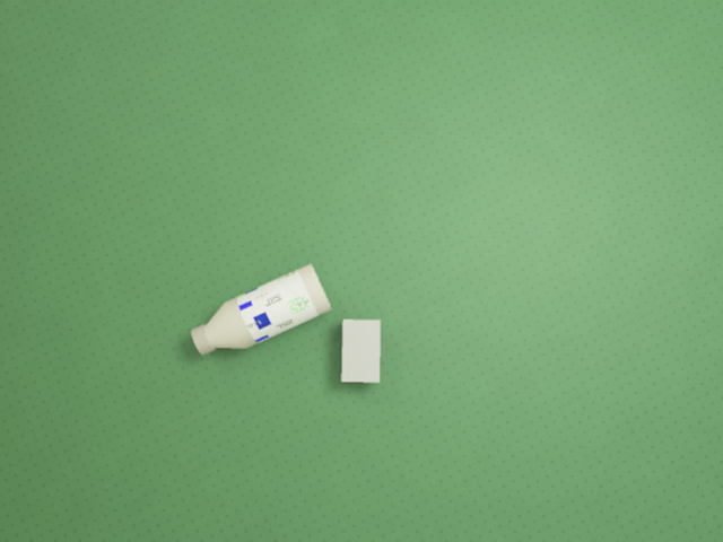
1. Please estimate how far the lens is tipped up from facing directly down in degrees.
6
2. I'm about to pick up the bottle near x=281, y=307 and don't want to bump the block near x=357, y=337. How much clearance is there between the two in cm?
1.7
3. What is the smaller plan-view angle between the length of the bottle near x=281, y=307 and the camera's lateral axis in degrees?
24
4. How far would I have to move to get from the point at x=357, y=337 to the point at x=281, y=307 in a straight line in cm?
8.5
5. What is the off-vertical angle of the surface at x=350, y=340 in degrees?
90
